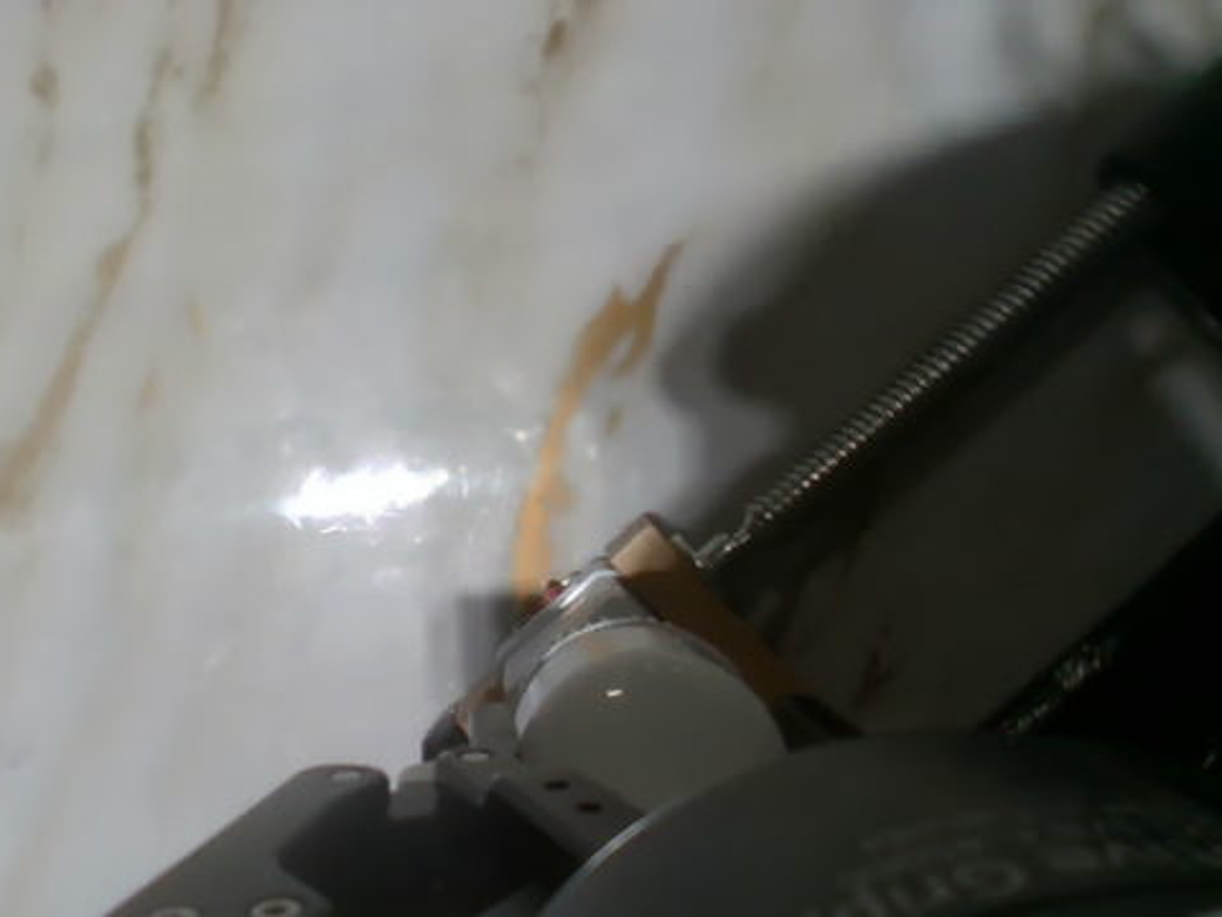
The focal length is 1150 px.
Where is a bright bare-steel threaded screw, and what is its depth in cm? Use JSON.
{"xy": [1116, 217], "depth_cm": 29.2}
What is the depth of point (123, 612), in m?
0.320
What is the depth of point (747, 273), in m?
0.311
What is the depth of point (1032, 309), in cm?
29.4
